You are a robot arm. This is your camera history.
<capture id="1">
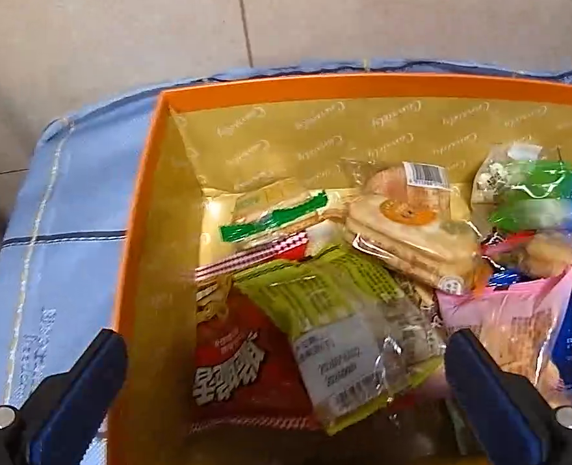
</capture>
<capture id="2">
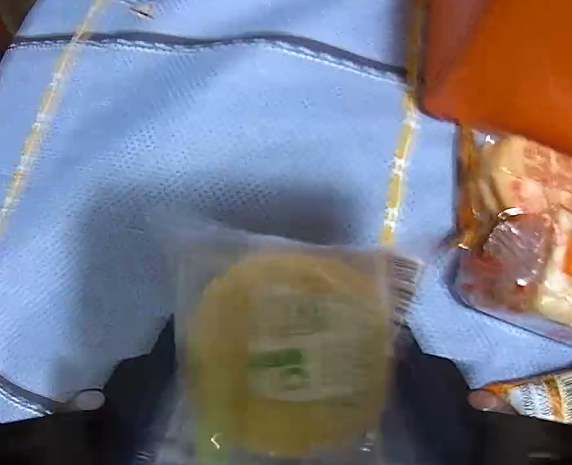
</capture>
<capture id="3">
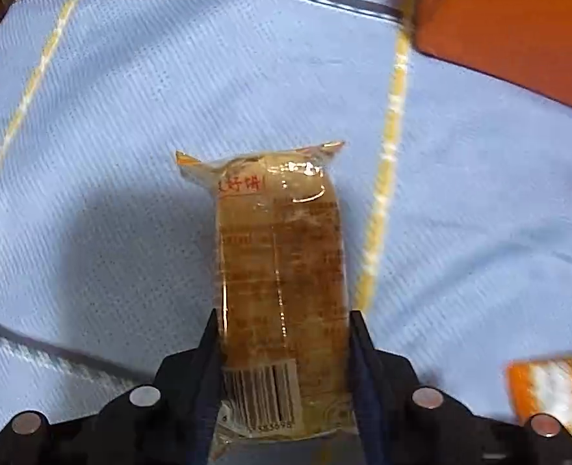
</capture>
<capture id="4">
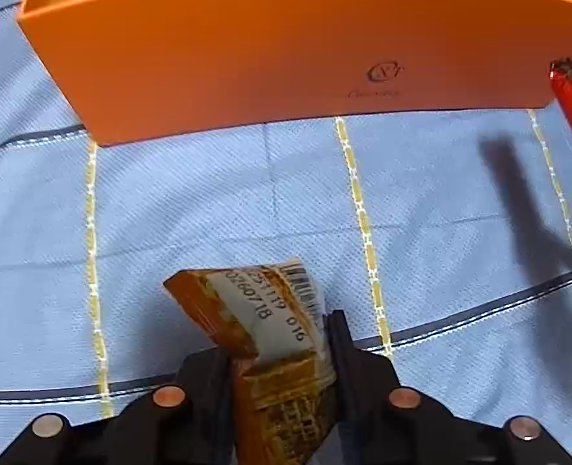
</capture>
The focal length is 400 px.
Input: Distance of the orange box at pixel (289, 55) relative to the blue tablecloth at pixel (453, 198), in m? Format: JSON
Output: {"result_m": 0.137}
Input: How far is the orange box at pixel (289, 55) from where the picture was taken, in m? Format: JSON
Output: {"result_m": 0.190}
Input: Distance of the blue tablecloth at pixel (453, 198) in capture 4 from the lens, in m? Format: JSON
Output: {"result_m": 0.243}
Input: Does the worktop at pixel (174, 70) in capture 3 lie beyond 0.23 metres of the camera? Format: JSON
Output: {"result": false}
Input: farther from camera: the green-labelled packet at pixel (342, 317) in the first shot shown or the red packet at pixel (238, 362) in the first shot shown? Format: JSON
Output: {"result": "red packet"}
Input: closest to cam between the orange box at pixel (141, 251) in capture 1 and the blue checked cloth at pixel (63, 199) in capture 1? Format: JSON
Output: {"result": "orange box"}
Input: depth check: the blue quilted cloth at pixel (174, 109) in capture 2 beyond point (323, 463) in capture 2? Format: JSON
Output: {"result": true}
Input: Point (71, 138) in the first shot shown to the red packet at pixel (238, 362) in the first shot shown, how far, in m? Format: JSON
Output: {"result_m": 0.310}
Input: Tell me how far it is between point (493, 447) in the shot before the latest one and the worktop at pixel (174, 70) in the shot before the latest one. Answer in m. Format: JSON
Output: {"result_m": 0.163}
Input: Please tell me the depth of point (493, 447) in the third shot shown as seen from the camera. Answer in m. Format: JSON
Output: {"result_m": 0.066}
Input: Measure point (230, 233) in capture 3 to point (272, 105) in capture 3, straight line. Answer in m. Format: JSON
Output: {"result_m": 0.062}
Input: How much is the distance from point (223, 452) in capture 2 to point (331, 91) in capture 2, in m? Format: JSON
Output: {"result_m": 0.135}
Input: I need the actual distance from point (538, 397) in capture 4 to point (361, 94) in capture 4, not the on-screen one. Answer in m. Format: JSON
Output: {"result_m": 0.227}
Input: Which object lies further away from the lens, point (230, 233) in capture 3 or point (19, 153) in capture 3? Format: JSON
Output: {"result": "point (19, 153) in capture 3"}
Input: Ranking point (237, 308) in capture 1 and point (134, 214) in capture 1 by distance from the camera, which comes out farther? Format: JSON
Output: {"result": "point (237, 308) in capture 1"}
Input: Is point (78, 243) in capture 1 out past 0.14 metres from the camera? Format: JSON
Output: {"result": true}
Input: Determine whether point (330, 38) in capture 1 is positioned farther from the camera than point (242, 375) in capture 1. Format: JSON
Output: {"result": true}
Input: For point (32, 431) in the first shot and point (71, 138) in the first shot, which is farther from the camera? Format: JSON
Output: {"result": "point (71, 138) in the first shot"}
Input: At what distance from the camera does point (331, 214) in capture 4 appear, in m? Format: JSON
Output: {"result_m": 0.233}
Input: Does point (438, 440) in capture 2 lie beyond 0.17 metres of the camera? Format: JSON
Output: {"result": false}
